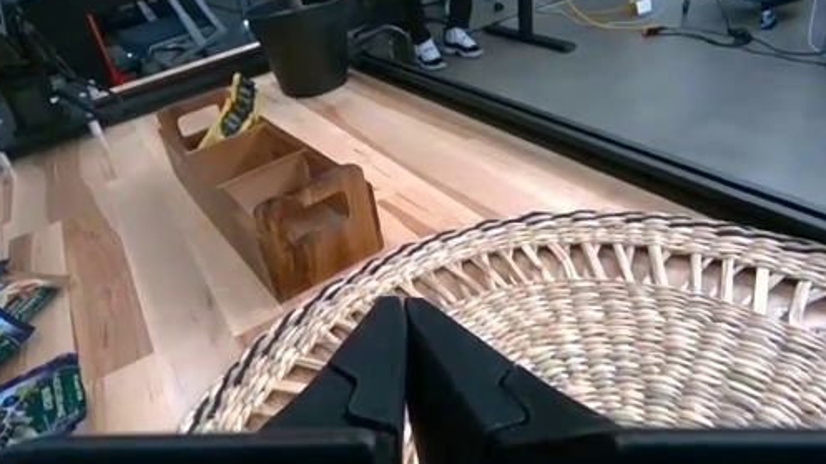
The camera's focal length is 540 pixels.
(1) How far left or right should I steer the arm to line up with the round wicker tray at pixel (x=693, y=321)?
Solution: right by 14.7 centimeters
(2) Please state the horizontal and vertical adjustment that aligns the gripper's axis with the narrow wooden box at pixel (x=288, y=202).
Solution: left by 5.2 centimeters and down by 4.0 centimeters
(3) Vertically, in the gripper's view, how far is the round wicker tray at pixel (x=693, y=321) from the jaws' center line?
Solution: down by 7.6 centimeters
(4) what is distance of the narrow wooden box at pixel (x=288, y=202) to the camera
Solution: 30.7 centimeters
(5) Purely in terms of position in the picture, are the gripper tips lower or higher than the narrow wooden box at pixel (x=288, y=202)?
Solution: lower
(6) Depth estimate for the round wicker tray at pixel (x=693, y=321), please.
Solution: 25.3 centimeters
